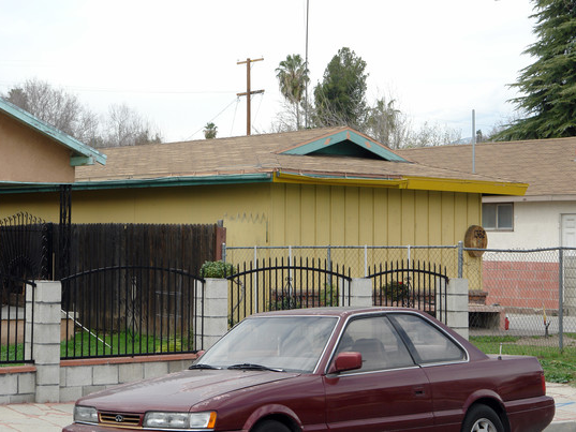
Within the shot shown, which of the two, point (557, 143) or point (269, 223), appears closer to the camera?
point (269, 223)

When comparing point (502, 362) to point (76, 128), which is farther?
point (76, 128)

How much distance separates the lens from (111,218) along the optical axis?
1953cm

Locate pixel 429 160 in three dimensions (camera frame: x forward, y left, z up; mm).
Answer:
(33428, -5214, 2054)

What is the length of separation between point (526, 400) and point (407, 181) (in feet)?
30.8

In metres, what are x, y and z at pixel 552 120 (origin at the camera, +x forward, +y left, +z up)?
(38.11, -11.12, 4.01)

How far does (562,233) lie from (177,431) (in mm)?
22208

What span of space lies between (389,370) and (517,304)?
18.0 meters

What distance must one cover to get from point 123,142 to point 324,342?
2435 inches

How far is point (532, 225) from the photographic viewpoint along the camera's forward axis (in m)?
27.5

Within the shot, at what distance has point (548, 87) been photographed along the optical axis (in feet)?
124

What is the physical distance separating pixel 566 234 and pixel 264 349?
2075 centimetres

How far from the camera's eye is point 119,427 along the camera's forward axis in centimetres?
683

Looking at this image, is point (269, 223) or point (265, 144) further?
point (265, 144)

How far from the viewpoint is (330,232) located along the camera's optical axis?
17.6 m

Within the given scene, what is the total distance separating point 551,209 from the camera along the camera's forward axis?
2705 centimetres

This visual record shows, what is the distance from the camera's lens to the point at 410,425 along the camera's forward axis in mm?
7676

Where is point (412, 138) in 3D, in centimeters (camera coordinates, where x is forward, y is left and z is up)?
(5544, -760, 472)

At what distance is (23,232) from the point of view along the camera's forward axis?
19227 millimetres

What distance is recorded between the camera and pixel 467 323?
13.7 metres

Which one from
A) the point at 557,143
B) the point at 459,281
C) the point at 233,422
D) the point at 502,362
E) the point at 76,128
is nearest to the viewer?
the point at 233,422

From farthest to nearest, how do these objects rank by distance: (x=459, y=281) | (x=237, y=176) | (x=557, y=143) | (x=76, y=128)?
1. (x=76, y=128)
2. (x=557, y=143)
3. (x=237, y=176)
4. (x=459, y=281)

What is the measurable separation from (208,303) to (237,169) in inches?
190
